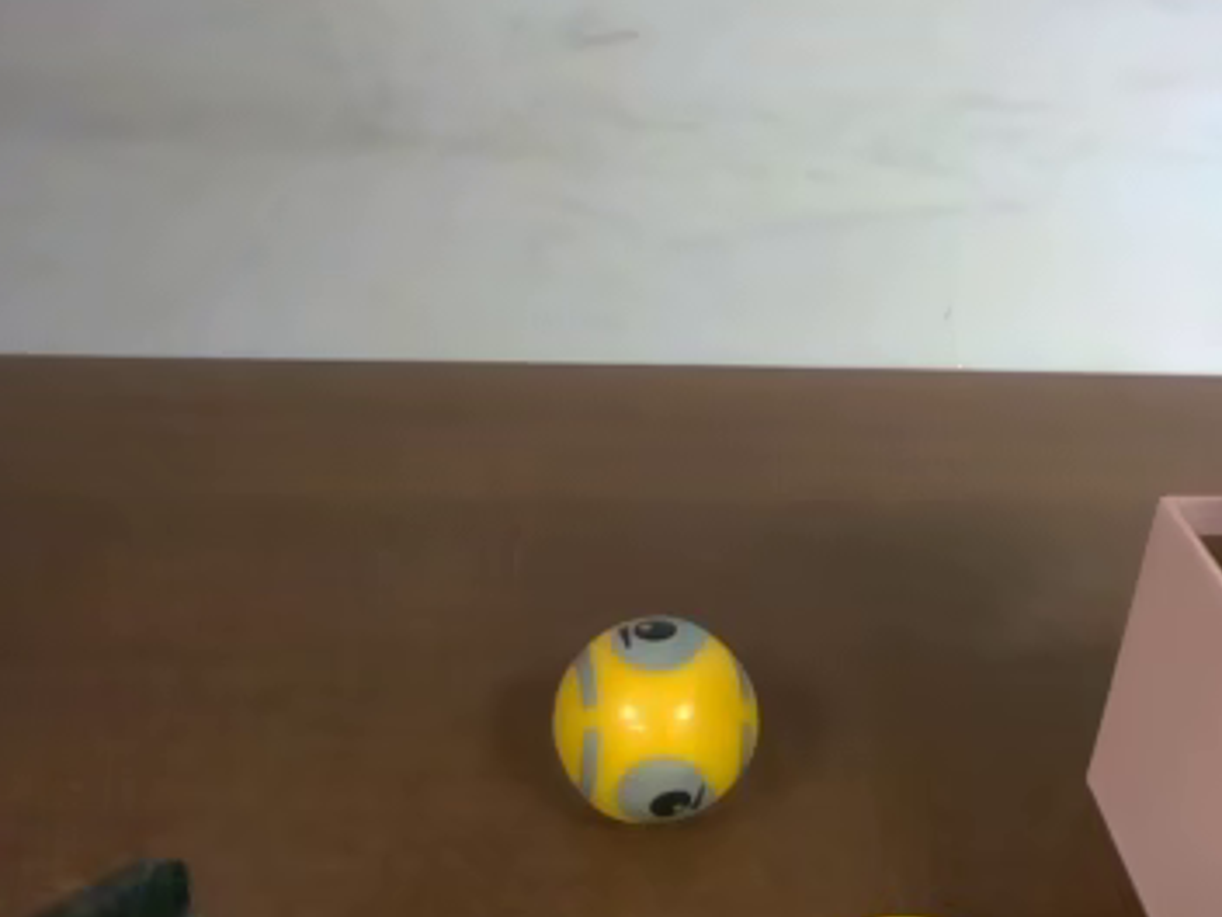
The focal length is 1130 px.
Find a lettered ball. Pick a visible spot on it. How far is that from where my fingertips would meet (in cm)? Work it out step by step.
Where the fingertips would meet: at (742, 913), depth ≈ 9.5 cm
Lettered ball: at (654, 724), depth ≈ 30.5 cm
Forward = object depth − fingertip depth = 30.5 − 9.5 = 21.0 cm
Right of the fingertips ≈ -2.6 cm
Down from the fingertips ≈ 2.3 cm
Straight-line distance = √(forward² + right² + down²) = √(21.0² + (-2.6)² + 2.3²) = 21.3 cm
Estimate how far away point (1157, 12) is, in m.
0.55
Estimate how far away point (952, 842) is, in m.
0.33
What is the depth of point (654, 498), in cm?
49.6
